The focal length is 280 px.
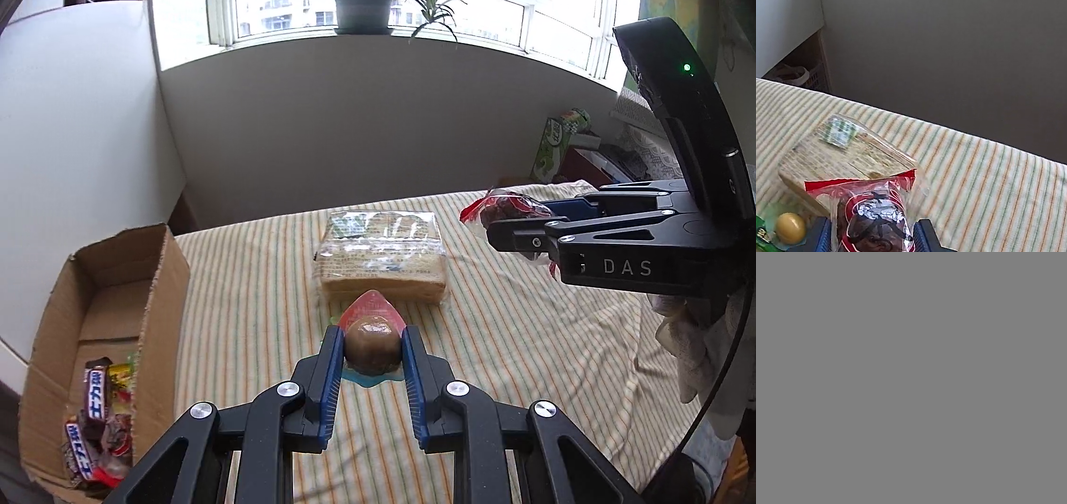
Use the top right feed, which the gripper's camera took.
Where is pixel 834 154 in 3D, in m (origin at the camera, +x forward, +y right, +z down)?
(0.225, -0.065, 0.023)

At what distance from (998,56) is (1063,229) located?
504mm

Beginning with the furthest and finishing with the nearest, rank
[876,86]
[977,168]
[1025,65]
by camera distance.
[876,86]
[1025,65]
[977,168]

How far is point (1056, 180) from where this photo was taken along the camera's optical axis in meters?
0.26

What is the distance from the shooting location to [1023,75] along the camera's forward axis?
0.65 meters

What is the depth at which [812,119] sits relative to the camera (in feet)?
0.98

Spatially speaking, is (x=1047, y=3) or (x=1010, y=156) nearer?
(x=1010, y=156)

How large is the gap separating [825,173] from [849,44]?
64.1cm

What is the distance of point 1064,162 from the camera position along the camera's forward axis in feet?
2.52

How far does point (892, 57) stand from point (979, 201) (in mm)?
596

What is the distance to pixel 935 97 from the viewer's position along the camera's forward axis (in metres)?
0.81

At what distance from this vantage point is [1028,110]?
709mm

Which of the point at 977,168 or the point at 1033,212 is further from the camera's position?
the point at 977,168

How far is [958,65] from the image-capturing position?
0.70m

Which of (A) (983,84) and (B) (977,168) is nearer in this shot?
(B) (977,168)

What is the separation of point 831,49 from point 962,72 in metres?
0.41

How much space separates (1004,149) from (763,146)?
0.26 m

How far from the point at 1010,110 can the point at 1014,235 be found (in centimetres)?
56.7

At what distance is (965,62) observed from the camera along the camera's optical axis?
0.69 metres

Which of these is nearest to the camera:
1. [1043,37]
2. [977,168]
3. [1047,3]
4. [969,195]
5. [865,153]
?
[865,153]

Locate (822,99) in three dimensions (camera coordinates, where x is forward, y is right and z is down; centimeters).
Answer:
(32.4, -10.7, -3.3)

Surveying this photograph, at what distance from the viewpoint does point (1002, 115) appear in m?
0.76

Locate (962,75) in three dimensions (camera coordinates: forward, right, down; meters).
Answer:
(0.719, 0.137, -0.137)
